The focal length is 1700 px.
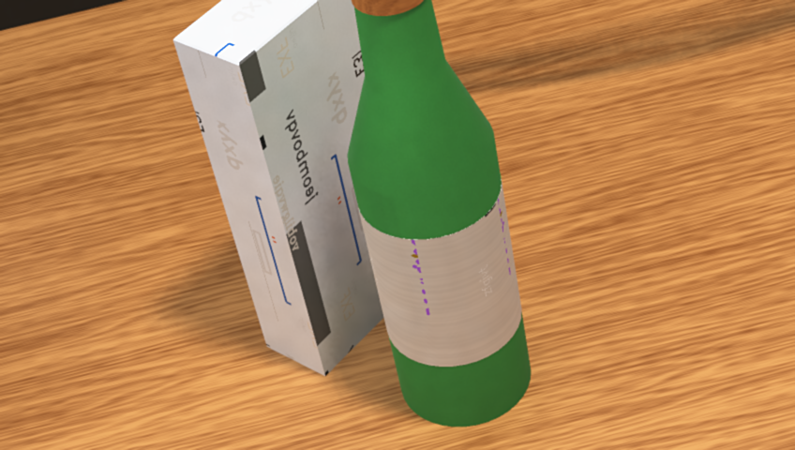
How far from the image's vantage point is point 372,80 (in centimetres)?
65.0

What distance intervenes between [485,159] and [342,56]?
88 millimetres

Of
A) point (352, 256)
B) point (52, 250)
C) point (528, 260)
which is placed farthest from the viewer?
point (52, 250)

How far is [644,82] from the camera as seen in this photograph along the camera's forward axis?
2.997 feet

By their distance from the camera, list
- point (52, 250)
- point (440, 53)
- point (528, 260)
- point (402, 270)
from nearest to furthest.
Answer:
point (440, 53) → point (402, 270) → point (528, 260) → point (52, 250)

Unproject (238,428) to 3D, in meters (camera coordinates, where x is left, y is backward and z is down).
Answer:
(0.072, -0.776, 0.093)

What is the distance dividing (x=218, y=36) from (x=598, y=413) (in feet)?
0.769

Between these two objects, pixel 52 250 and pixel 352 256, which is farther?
pixel 52 250

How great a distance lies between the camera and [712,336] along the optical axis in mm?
772

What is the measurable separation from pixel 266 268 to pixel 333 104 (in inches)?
3.35

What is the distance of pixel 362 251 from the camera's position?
78.0 cm

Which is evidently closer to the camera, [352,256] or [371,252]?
[371,252]

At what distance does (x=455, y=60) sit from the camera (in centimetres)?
95.4

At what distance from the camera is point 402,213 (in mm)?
672

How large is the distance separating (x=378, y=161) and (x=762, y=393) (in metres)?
0.209

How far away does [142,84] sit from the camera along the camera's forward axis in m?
0.984

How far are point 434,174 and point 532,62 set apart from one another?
0.296 meters

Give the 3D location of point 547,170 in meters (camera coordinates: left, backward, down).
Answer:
(-0.077, -0.874, -0.028)

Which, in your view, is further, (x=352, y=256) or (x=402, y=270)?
(x=352, y=256)

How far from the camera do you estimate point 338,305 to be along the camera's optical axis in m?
0.780

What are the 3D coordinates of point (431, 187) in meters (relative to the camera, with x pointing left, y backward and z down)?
(-0.013, -0.662, -0.015)

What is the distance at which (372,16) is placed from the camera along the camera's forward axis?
2.058 ft

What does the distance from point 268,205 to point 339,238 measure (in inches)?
1.96
